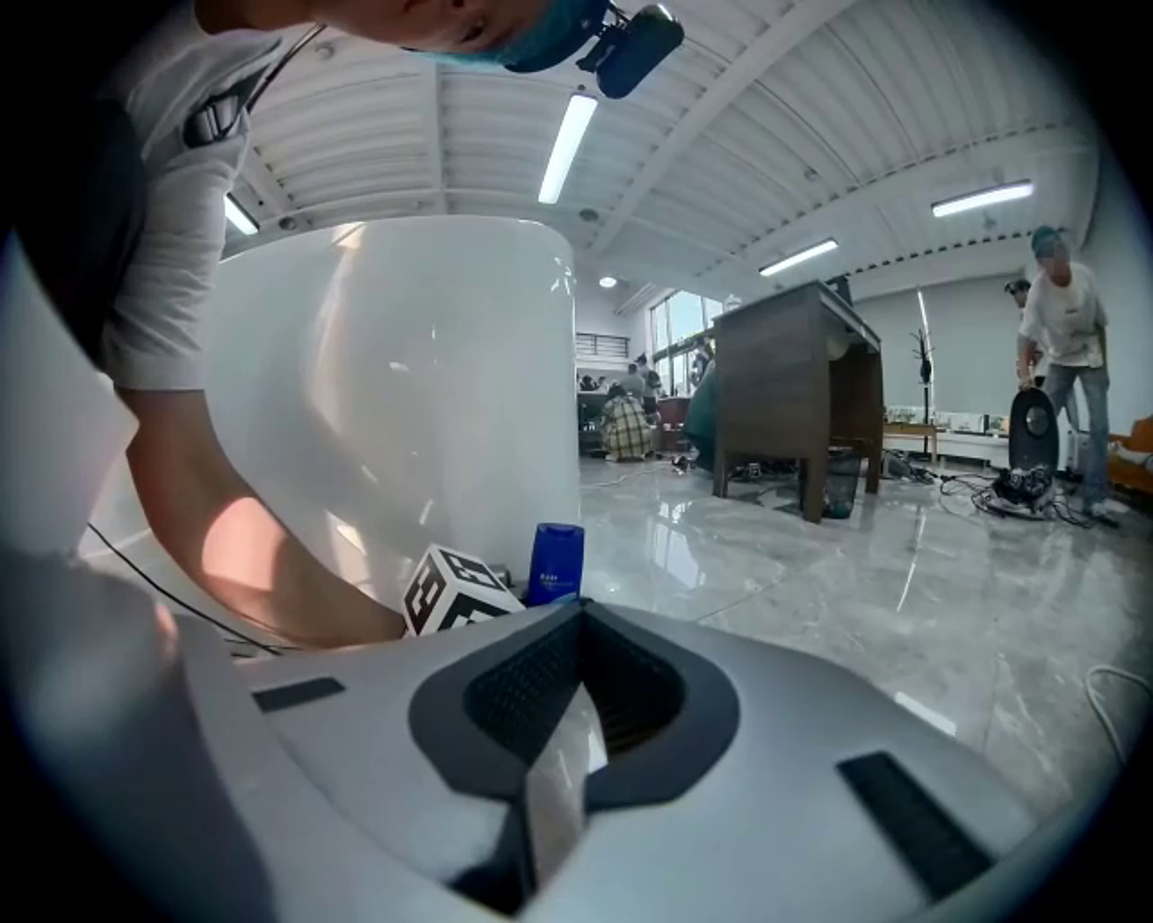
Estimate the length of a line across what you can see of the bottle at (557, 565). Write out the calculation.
Physical span ≈ 5.6 cm
Edge pixels: (530, 562), (582, 568)
Span in pixels = √((582 − 530)² + (568 − 562)²) = 52 px
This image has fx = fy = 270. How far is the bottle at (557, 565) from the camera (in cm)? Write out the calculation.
Depth = focal length × physical span / span in pixels = 270 × 5.6 / 52 = 29.1 cm
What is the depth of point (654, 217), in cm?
272.5
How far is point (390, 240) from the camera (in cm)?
25.8
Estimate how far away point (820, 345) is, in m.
0.624
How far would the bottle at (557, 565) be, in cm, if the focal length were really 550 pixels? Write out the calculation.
Depth = focal length × physical span / span in pixels = 550 × 5.6 / 52 = 59.2 cm
